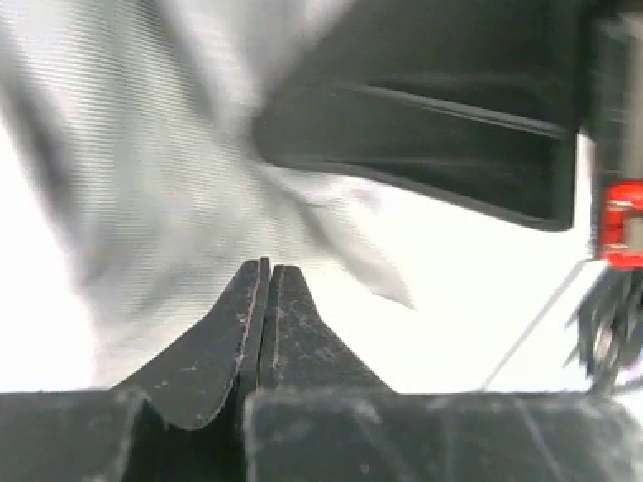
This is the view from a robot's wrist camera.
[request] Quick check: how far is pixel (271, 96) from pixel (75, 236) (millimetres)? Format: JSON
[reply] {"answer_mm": 59}
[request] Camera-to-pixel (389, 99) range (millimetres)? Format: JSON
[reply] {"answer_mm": 134}
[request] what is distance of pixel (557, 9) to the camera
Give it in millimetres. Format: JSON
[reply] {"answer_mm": 107}
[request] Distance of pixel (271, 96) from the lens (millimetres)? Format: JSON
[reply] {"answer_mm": 147}
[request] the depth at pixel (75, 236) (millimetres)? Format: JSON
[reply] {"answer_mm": 154}
